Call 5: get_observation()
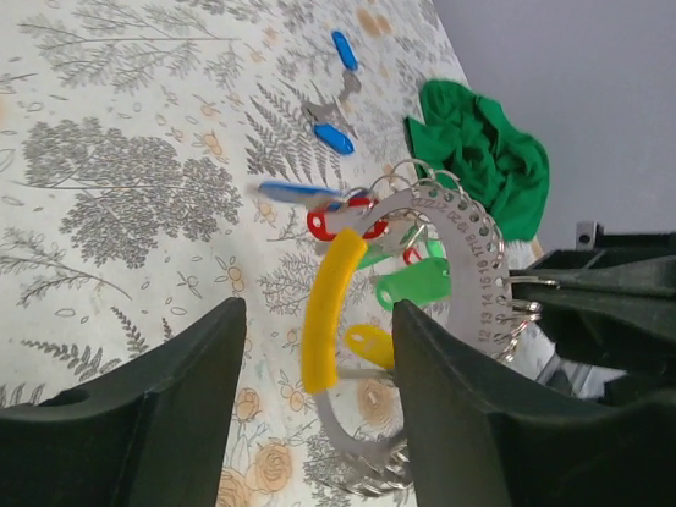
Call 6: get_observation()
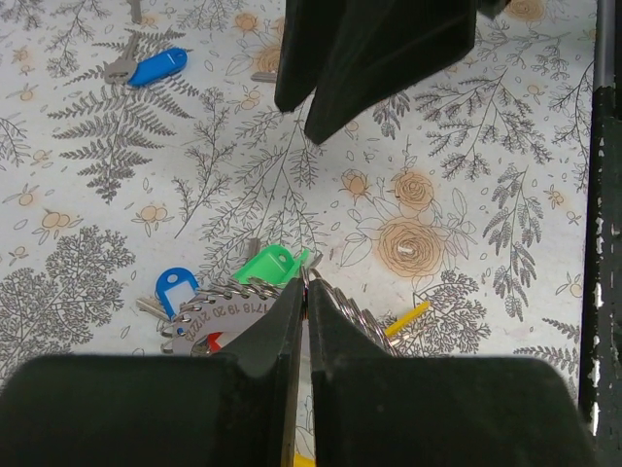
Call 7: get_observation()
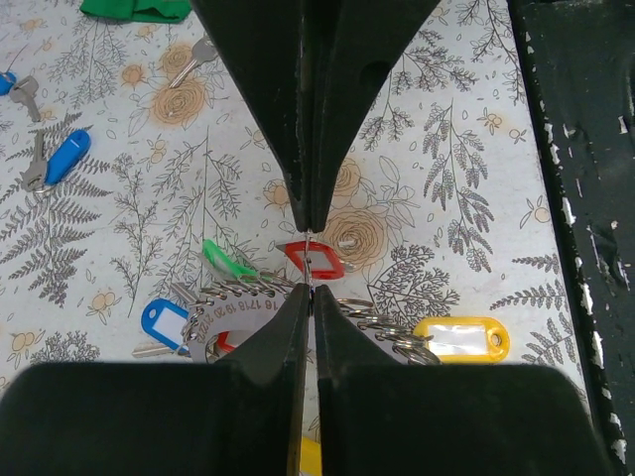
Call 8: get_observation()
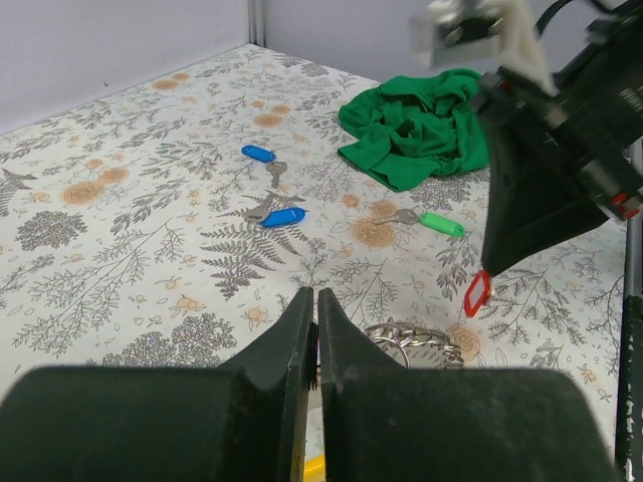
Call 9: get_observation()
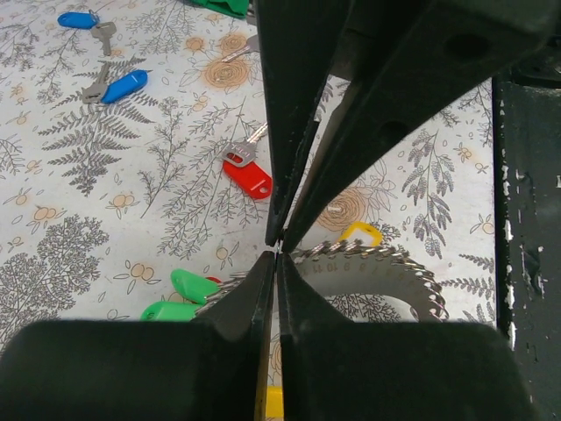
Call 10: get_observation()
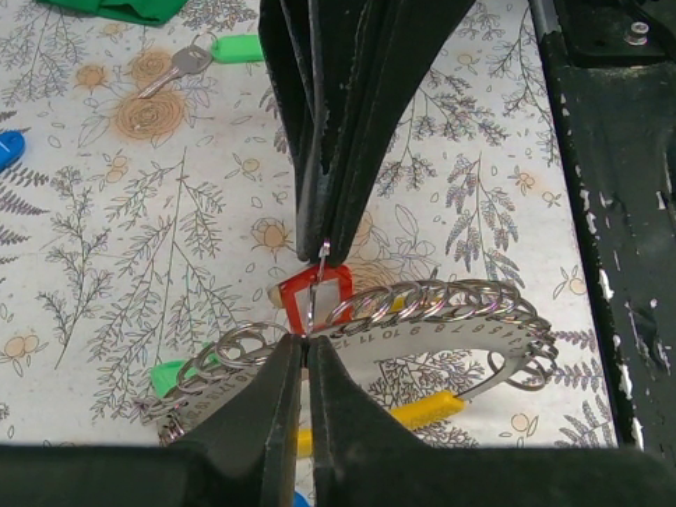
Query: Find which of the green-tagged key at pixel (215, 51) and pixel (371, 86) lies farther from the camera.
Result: the green-tagged key at pixel (215, 51)
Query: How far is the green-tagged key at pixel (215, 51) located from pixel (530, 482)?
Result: 0.351 m
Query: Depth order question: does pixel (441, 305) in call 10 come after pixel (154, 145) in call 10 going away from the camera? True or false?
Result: false
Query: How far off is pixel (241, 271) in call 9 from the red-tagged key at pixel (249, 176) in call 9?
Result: 0.073 m
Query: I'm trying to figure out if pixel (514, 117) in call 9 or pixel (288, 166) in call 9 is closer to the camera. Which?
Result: pixel (288, 166) in call 9
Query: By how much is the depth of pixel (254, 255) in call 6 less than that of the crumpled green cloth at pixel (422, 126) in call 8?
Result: 0.262 m
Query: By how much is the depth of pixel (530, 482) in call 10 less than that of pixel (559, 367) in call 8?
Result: 0.270 m
